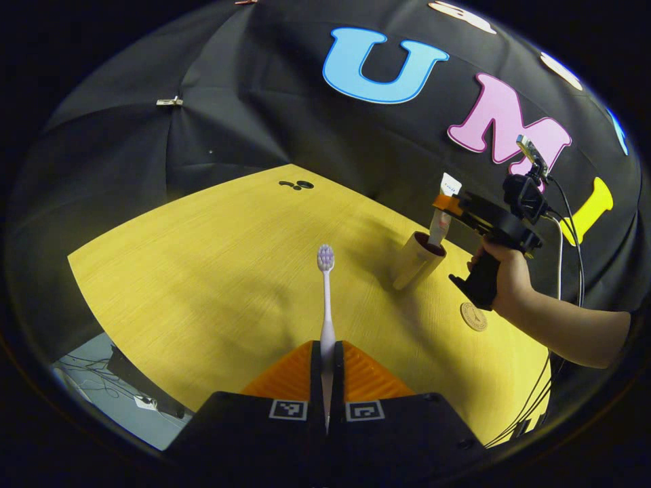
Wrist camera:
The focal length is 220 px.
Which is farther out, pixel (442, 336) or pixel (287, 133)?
pixel (287, 133)
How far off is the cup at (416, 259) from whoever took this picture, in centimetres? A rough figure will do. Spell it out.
thirty-four centimetres
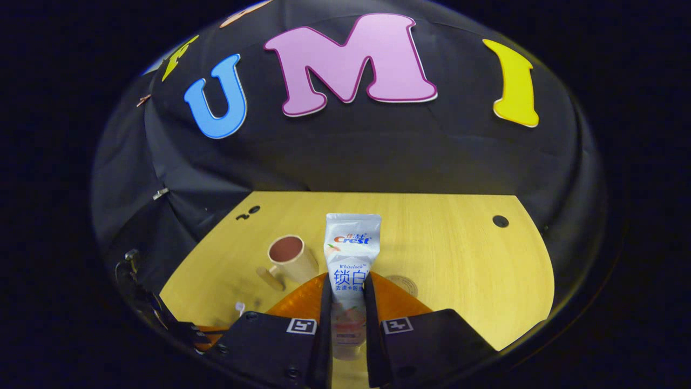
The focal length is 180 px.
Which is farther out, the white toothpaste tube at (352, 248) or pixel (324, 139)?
pixel (324, 139)
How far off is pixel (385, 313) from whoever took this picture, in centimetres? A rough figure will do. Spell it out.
eight centimetres
